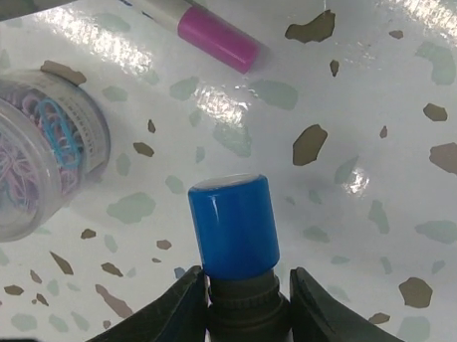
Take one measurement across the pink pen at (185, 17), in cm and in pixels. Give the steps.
Physical size ≈ 1.2 cm
Edge pixels: (177, 32), (193, 4)
Size in the image = √((193 - 177)² + (32 - 4)²) = 32 px
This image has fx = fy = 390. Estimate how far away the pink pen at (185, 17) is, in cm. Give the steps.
Distance = focal length × physical size / size in the image = 390 × 1.2 / 32 = 14.6 cm
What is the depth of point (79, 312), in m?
0.250
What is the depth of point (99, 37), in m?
0.165
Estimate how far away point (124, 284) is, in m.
0.232
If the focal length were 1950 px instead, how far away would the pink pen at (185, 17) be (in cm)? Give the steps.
Distance = focal length × physical size / size in the image = 1950 × 1.2 / 32 = 73.1 cm
